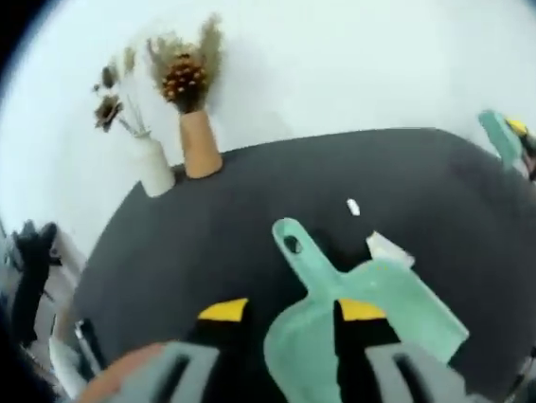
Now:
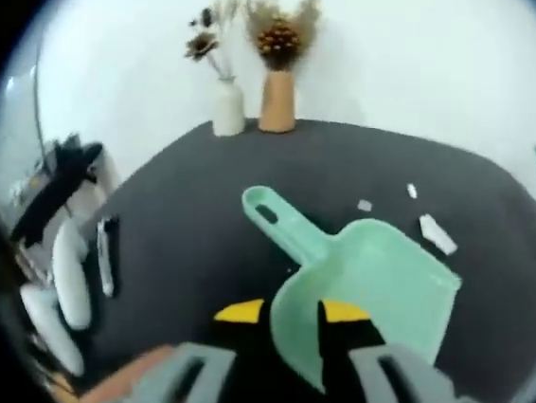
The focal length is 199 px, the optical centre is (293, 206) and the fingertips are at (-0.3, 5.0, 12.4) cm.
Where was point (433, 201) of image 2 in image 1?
[381, 205]
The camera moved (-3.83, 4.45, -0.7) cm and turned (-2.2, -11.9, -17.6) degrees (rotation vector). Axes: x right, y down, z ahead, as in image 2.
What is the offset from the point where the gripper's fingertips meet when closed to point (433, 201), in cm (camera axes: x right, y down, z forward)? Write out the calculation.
In image 1: (381, 205)
Lens distortion: too large to triangulate
Depth ≈ 23.8 cm
Right of the camera ≈ 20.4 cm
Down from the camera ≈ -0.7 cm
From the fingertips = (right, down, depth) − fingertips = (20.4, -0.7, 23.8) − (-0.3, 5.0, 12.4) = (20.7, -5.7, 11.4) cm
Would the fingertips close on that exact spot? no
